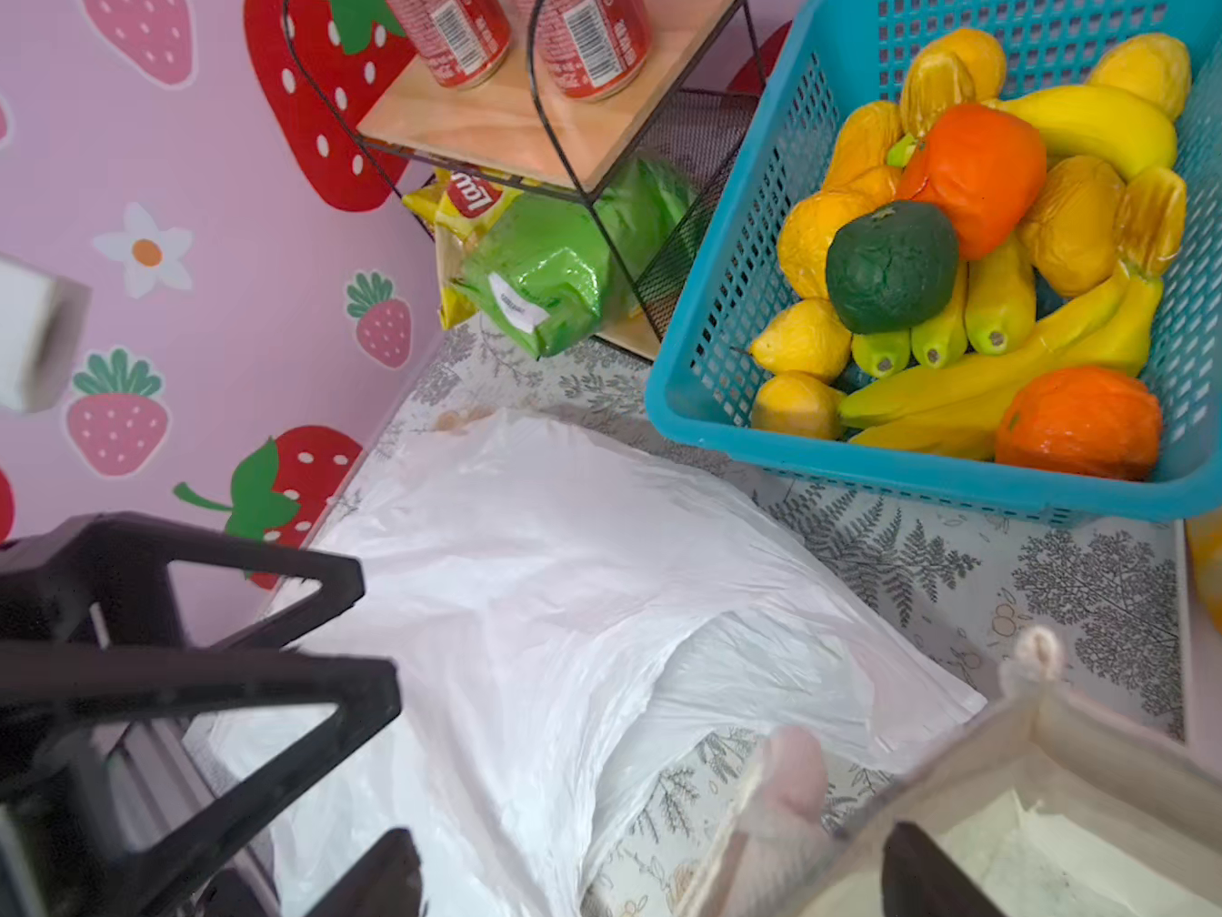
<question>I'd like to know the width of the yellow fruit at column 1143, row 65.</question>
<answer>1.9 in</answer>
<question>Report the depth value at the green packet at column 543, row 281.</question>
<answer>16.3 in</answer>
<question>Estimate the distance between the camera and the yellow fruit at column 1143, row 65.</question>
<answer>13.8 in</answer>
